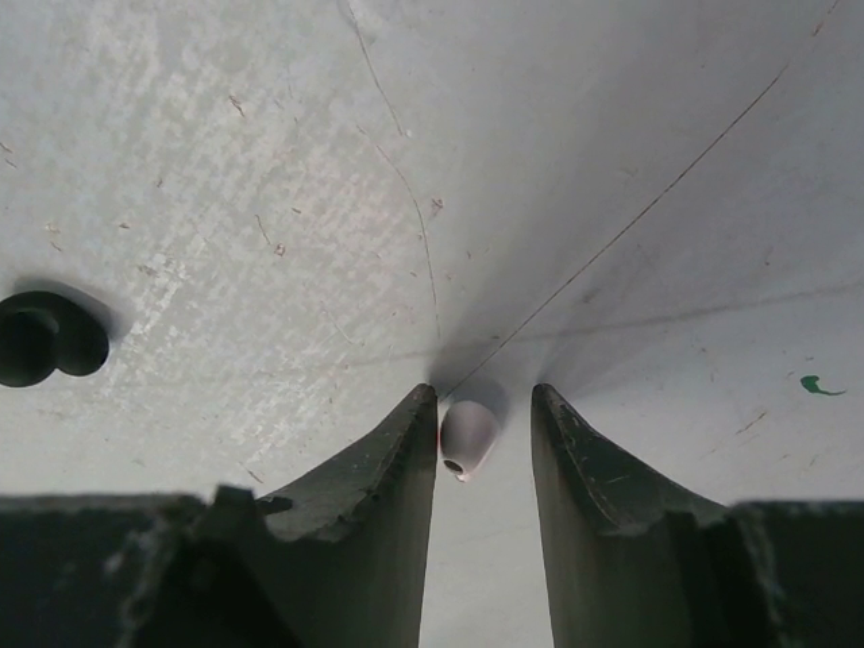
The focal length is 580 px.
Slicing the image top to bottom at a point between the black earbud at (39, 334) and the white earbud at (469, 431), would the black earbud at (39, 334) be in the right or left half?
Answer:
left
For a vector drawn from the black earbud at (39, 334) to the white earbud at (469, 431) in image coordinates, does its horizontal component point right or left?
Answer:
right
